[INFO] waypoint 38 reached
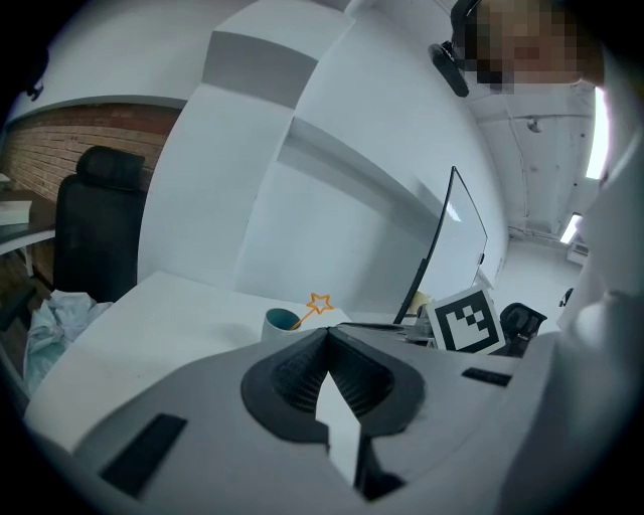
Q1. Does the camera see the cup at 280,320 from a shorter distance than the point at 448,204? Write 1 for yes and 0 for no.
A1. 1

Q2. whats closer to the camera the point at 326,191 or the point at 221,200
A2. the point at 221,200

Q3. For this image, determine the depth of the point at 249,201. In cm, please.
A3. approximately 46.3 cm

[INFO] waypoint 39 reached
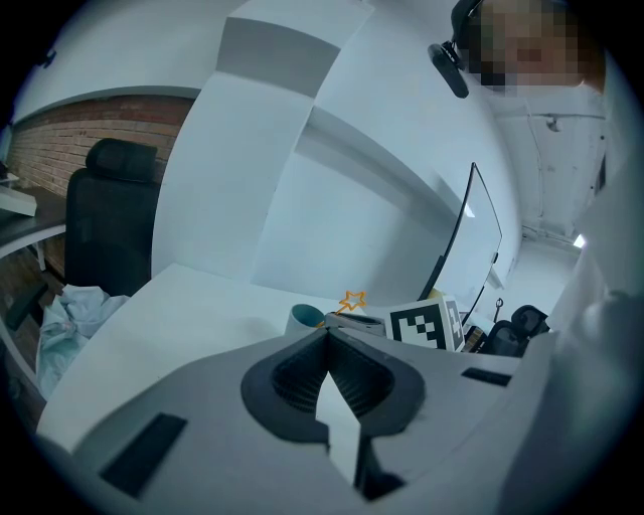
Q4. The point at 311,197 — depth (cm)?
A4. approximately 68.0 cm

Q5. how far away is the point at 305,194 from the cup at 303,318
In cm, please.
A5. approximately 54.4 cm

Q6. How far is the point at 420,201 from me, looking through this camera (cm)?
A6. approximately 87.9 cm

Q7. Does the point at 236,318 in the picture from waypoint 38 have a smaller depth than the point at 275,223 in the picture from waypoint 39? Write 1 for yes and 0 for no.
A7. 1

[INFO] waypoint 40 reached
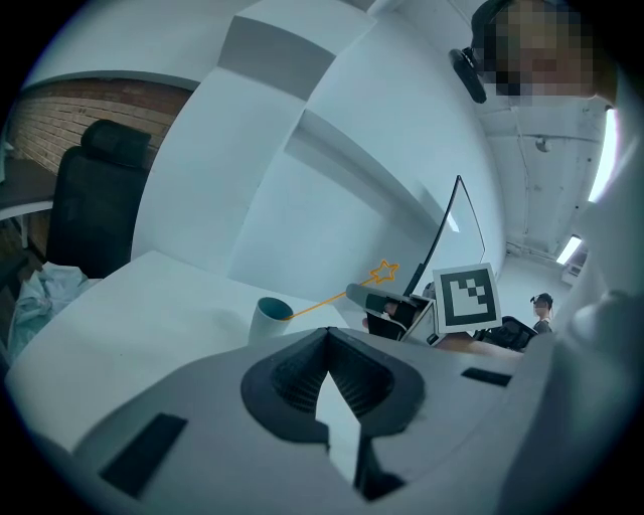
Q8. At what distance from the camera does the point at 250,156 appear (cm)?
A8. approximately 41.7 cm

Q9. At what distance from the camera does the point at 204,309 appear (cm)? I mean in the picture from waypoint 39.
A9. approximately 31.6 cm

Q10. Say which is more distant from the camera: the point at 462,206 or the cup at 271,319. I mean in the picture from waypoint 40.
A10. the point at 462,206

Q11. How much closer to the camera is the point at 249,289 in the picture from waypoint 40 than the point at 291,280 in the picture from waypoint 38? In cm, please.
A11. 27.2 cm

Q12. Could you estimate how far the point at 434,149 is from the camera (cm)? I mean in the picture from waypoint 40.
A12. approximately 72.8 cm

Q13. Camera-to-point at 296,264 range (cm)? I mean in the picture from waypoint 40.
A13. approximately 78.0 cm

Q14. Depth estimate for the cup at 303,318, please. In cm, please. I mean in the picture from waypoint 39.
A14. approximately 33.2 cm

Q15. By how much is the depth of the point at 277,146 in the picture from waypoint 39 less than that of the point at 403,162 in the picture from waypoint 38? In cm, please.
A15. 26.4 cm

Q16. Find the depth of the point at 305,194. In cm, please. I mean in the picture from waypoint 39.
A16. approximately 66.8 cm

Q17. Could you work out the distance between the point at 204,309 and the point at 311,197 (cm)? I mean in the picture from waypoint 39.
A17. approximately 59.9 cm

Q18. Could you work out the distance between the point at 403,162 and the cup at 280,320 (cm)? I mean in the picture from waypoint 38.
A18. approximately 90.5 cm

